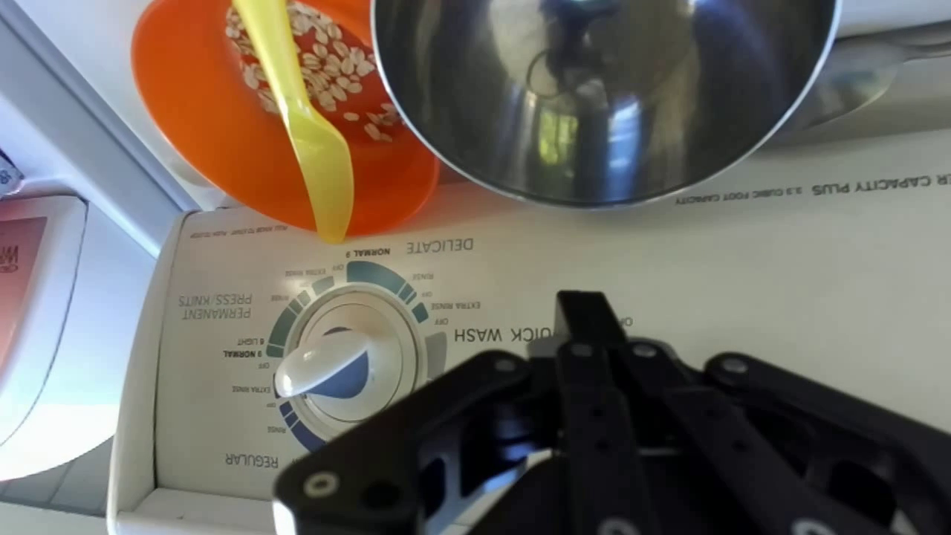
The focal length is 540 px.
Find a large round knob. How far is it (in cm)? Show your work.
Position in the image: (327, 363)
Edge pixels: (310, 343), (332, 377)
Size in the image = sqrt((332 - 310)^2 + (377 - 343)^2) = 40 px
Actual size: about 1.7 cm
Distance from the camera = focal length * actual size / size in the image = 540 * 1.7 / 40 = 22.9 cm
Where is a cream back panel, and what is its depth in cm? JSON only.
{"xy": [729, 289], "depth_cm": 20.0}
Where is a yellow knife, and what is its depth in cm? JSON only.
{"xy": [319, 163], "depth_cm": 21.6}
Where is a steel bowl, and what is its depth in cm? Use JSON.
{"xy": [617, 111], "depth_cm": 17.9}
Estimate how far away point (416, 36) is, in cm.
16.2
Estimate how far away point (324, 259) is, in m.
0.262
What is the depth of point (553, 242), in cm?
22.5
